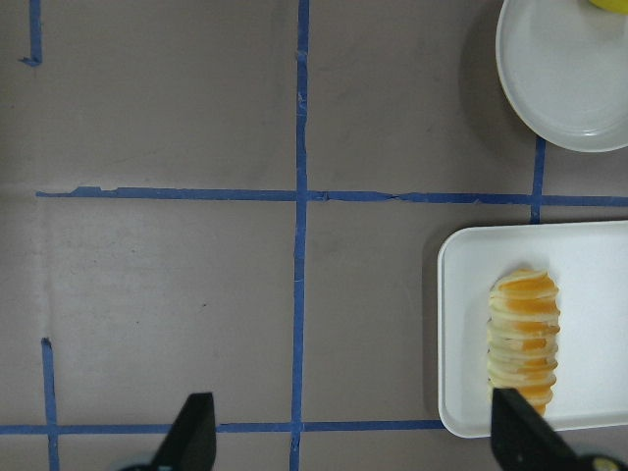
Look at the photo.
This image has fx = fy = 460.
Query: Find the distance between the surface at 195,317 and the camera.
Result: I'd estimate 45.2 centimeters.
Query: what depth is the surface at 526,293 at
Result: Approximately 43.2 centimeters.
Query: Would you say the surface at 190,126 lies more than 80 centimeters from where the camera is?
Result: no
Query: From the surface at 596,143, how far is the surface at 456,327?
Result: Straight line: 22.4 centimeters.
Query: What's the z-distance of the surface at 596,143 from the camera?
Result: Looks like 43.9 centimeters.
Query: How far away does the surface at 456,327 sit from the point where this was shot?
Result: 47.0 centimeters.
